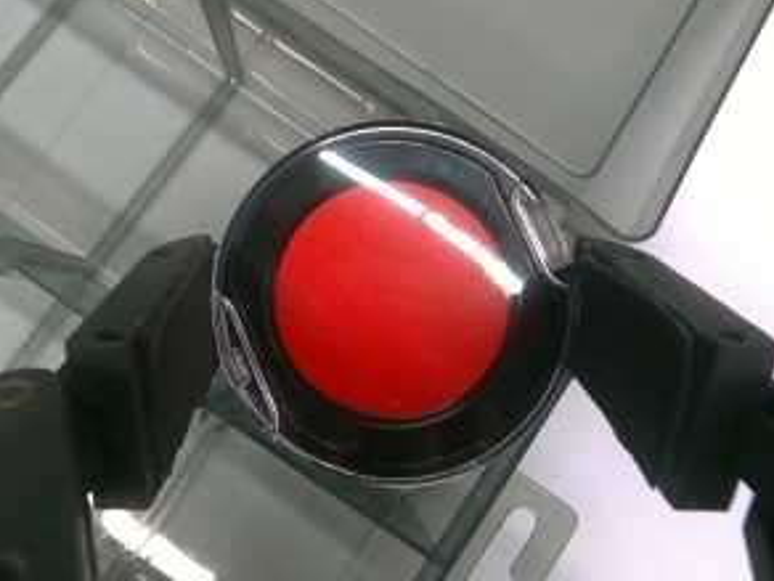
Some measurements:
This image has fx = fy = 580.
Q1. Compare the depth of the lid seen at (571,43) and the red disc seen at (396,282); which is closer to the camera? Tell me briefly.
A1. The closer one is the red disc.

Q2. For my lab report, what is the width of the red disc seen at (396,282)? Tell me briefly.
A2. Best guess: 3.5 centimetres.

